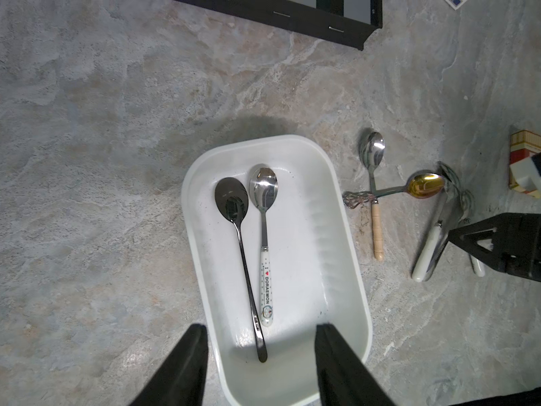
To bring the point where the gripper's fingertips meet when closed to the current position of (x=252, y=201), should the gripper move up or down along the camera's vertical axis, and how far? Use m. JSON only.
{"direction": "up", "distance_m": 0.054}

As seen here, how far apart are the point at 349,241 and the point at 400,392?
0.239m

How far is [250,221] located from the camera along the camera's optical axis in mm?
284

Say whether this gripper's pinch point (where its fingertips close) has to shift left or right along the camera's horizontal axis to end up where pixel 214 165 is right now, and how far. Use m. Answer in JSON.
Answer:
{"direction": "left", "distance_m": 0.058}

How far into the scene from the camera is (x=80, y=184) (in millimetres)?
240

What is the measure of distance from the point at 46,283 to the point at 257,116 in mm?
292

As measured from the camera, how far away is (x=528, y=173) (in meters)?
0.404

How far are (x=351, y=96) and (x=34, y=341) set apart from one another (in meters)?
0.473

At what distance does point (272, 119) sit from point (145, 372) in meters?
0.317

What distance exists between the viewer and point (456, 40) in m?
0.425

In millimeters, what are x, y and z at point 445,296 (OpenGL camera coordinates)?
(264, -133, -352)

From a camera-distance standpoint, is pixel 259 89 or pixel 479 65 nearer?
pixel 259 89

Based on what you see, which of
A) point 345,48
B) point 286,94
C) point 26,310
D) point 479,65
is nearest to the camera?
point 26,310

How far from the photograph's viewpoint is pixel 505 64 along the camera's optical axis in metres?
0.455

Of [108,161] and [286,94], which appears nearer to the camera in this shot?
[108,161]

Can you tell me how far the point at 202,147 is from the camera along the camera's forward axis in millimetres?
280

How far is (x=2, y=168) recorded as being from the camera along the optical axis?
0.223m

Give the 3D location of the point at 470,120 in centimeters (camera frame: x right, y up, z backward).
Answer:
(34.7, 13.5, -41.1)

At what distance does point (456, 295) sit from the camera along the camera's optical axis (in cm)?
35.8

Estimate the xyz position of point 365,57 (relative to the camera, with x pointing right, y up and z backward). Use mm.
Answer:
(148, 213, -365)

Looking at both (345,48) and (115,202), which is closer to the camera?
(115,202)

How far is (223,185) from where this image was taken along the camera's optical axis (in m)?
0.272

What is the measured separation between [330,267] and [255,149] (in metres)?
0.164

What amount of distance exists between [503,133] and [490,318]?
305mm

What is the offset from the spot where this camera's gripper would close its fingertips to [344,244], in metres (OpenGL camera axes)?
(0.085, 0.009, -0.162)

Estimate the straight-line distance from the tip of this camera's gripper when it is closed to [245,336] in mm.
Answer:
201

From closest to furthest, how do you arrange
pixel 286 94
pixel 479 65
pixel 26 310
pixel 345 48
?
pixel 26 310 < pixel 286 94 < pixel 345 48 < pixel 479 65
